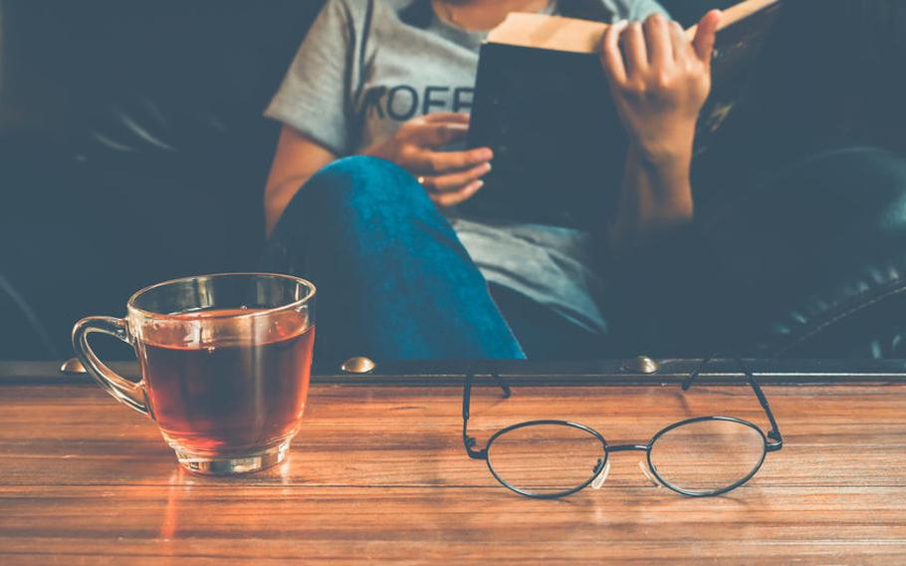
<question>Let me know whether the glass teacup is farther from the camera than 100 cm. (Y/N)</question>
<answer>N</answer>
<question>Depth of the eyeglasses from the viewer? Answer in cm. Tell me briefly.</question>
<answer>51 cm from the camera.</answer>
<question>What depth would a depth sensor at the camera report for the point at [282, 287]? Answer in cm. Tell me briefly.</question>
<answer>53 cm, roughly.</answer>
<question>Compute the depth of the point at [86, 479] in camera coordinates. Answer in cm. Tell me briefly.</question>
<answer>It's 51 cm away.</answer>
<question>Find the distance between the point at [827, 386] and the camera. Answer in cm. Tell me briefly.</question>
<answer>Maybe 60 cm.</answer>
